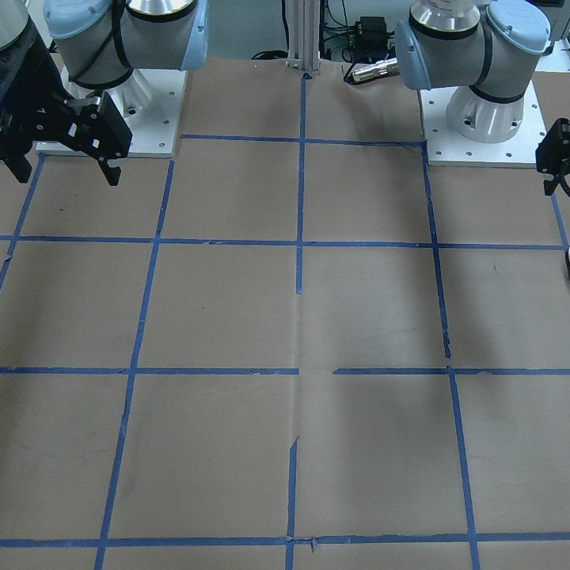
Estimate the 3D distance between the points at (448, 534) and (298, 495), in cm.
21.1
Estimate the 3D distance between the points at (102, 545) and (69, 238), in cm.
50.5
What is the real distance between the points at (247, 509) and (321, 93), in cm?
82.4
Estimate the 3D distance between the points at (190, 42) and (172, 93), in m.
0.229
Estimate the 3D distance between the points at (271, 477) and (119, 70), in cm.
75.1
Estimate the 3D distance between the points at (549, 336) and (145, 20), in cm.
83.0
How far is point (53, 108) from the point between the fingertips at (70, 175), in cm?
10.6
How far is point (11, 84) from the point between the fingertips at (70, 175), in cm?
14.8
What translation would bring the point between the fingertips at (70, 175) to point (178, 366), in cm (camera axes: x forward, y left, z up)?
28.1, -2.8, -23.6
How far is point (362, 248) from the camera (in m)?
0.970
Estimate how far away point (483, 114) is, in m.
1.060
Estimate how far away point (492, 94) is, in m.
1.019
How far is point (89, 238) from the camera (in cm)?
95.0
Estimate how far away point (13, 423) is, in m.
0.795
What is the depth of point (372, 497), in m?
0.763
